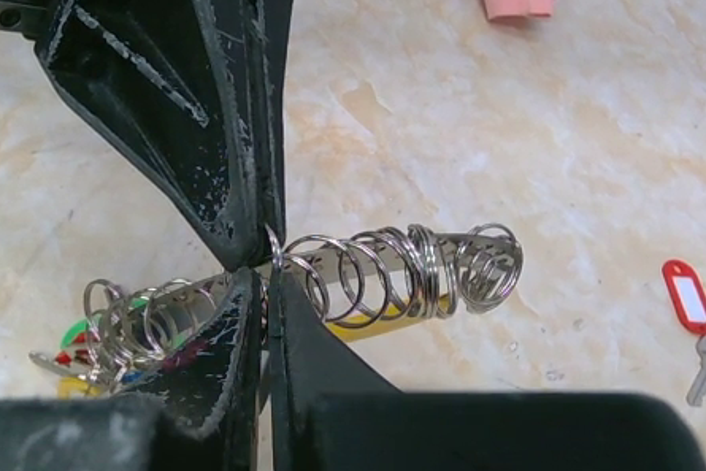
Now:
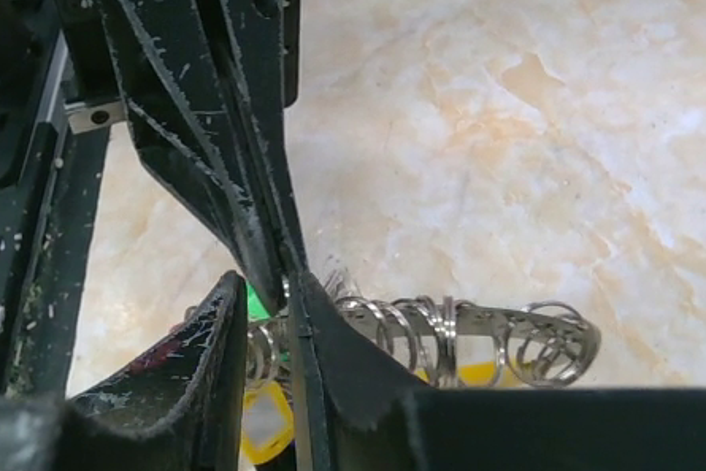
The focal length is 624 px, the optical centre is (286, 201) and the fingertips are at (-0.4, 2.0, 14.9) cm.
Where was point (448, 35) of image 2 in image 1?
[297, 50]
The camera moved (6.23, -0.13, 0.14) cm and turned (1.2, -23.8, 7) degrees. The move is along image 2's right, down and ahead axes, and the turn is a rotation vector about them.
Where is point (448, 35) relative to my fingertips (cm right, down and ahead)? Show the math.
Match in image 1: (297, 50)
Lens distortion: small
Without the rotation = (297, 50) rotated by (-1.2, 23.8, -7) degrees = (552, 33)
Parallax in x = 552 - 448 = 104 px
Pixels from centre = 552 - 286 = 266 px
Depth = (focal length * move right - pixels from centre * move ahead) / parallax = (624 * 6.23 - 266 * 0.14) / 104 = (3887.52 - 37.24) / 104 = 3850.28 / 104 = 37.0 cm
Right of the camera = (x - centre x) * depth / focal length = (448 - 286) * 37.0 / 624 = 9.6 cm
Down from the camera = (y - centre y) * depth / focal length = (35 - 201) * 37.0 / 624 = -9.8 cm
Offset = (right, down, depth) - fingertips = (9.6, -9.8, 37.0) - (-0.4, 2.0, 14.9) = (10.0, -11.8, 22.1) cm
If I closed now, would that point be between the fingertips? no
